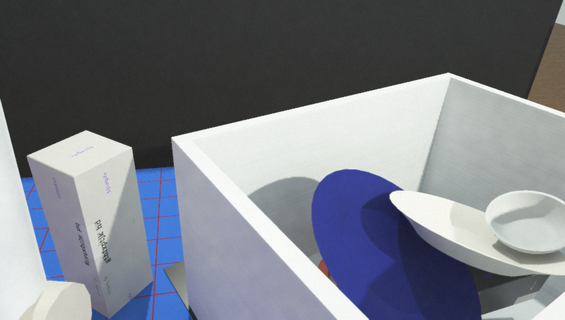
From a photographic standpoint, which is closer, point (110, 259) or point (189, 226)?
point (189, 226)

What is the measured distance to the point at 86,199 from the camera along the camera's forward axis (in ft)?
1.277

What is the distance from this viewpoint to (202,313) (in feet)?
1.448

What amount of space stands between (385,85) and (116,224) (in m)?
0.833

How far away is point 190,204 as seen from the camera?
14.82 inches

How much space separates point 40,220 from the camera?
607 mm

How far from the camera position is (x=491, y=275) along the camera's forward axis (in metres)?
0.401

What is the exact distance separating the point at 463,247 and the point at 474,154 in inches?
11.07

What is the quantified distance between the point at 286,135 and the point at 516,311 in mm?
349

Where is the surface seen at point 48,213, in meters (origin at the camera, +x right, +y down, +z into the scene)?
(-0.241, 0.055, 0.427)

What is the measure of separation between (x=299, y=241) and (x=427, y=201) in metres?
0.169

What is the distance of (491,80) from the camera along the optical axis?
45.28 inches

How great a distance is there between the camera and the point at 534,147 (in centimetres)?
48.9

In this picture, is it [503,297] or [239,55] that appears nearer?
[503,297]

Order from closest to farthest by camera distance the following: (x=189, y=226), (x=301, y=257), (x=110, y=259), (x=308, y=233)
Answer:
(x=301, y=257) < (x=189, y=226) < (x=110, y=259) < (x=308, y=233)

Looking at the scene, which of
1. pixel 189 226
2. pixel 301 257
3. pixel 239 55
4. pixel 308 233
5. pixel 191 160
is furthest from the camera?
pixel 239 55

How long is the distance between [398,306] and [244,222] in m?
0.153

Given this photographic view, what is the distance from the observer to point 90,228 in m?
0.404

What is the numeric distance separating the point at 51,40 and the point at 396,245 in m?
0.822

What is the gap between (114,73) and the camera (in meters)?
0.921

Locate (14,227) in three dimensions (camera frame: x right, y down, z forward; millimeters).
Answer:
(-161, 40, 248)

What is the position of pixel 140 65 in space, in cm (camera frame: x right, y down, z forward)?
(-31.7, -21.1, 92.6)

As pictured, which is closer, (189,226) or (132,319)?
(189,226)
